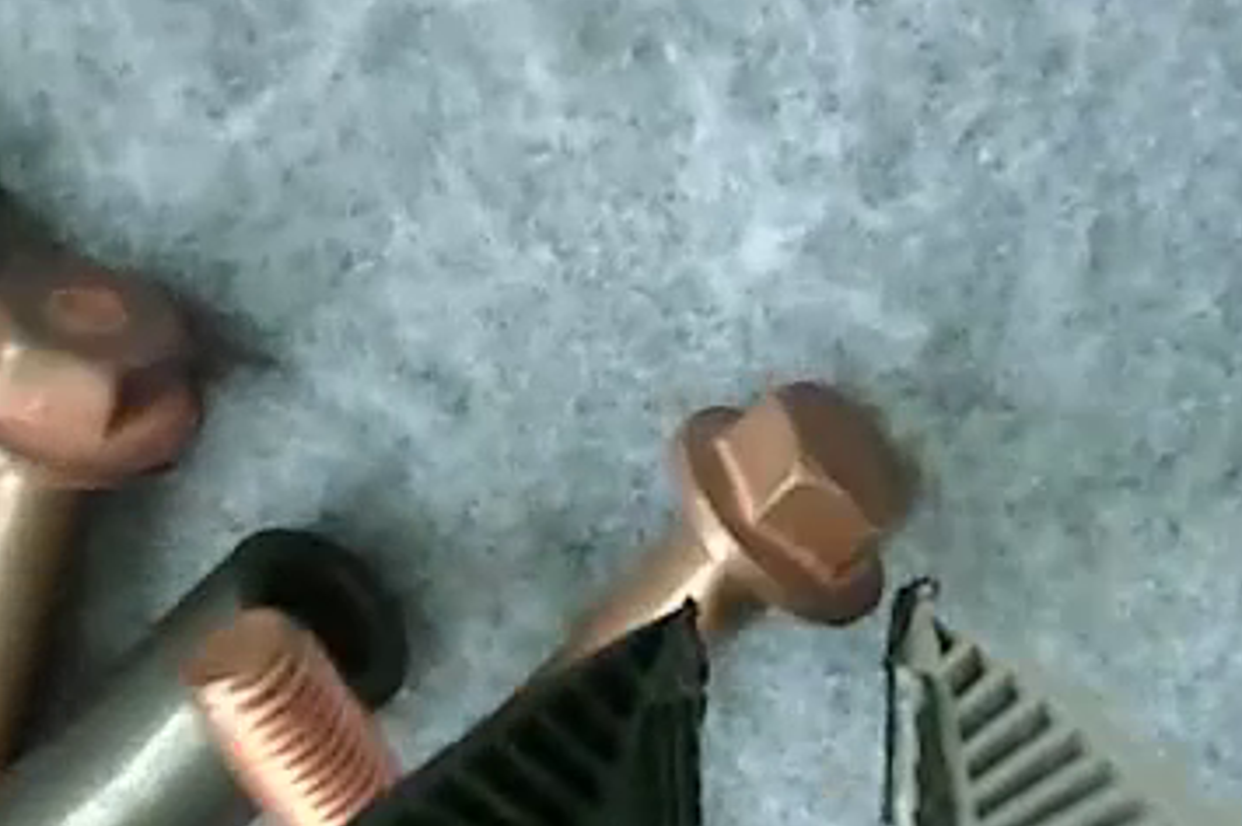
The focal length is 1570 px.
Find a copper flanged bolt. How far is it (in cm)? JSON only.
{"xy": [788, 484], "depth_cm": 11.7}
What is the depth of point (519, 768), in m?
0.107
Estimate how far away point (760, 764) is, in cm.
14.5
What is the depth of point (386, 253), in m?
0.127
